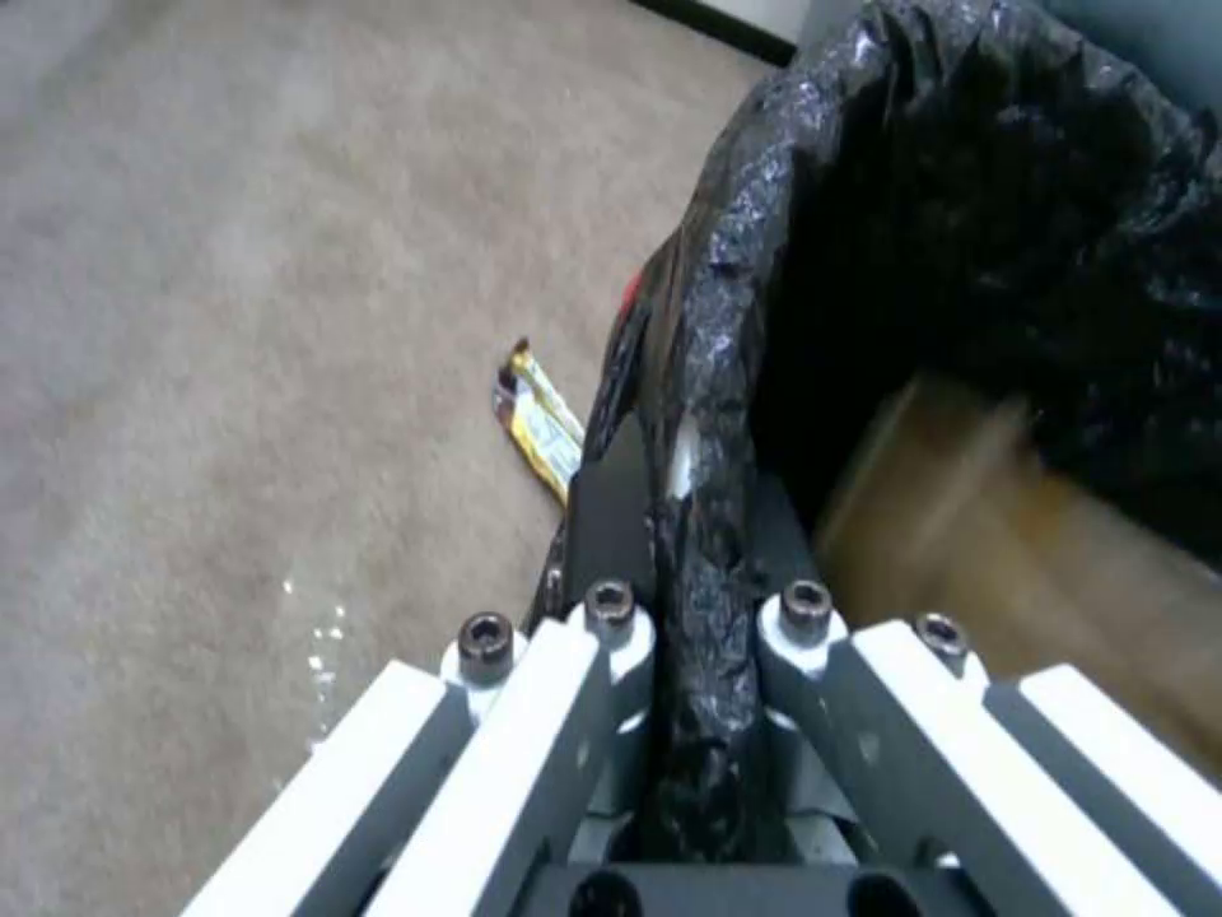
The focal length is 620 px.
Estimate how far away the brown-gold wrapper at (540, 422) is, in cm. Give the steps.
Real size ≈ 6.1 cm
Edge pixels: (512, 440), (566, 406)
Apparent size = √((566 - 512)² + (440 - 406)²) = 64 px
Depth = focal length × real size / apparent size = 620 × 6.1 / 64 = 59.1 cm
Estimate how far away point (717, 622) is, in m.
0.09
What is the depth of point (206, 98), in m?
0.68
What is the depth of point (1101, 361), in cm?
19.0
